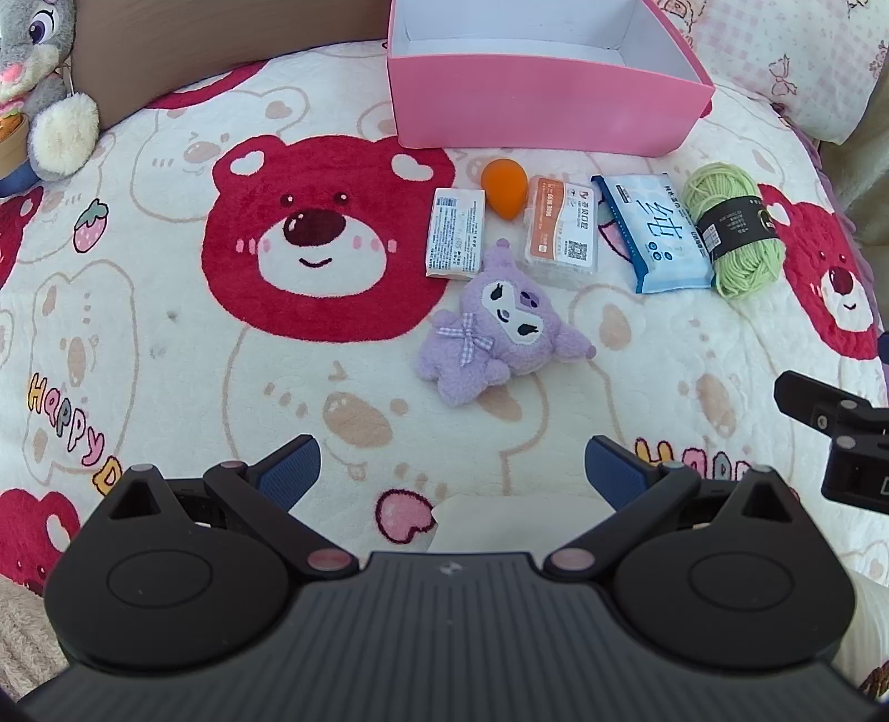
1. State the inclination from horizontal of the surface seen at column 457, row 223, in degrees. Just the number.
1
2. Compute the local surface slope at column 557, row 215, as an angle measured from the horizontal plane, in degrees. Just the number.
2
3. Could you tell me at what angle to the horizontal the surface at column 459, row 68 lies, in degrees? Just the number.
86
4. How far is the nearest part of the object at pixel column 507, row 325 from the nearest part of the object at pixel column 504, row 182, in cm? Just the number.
4
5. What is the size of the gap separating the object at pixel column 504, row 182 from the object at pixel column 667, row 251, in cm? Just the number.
7
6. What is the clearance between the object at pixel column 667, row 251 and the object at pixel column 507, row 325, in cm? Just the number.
8
